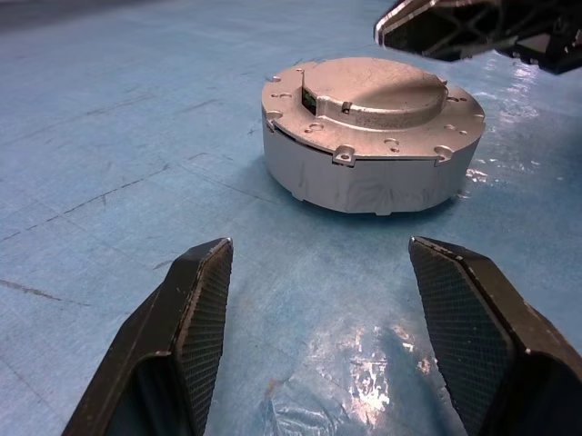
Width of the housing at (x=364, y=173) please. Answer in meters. 0.086 meters
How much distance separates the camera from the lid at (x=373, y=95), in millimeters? 140 millimeters
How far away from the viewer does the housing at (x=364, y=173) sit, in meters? 0.128 meters
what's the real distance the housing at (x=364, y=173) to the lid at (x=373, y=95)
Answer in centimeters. 3.5 centimeters
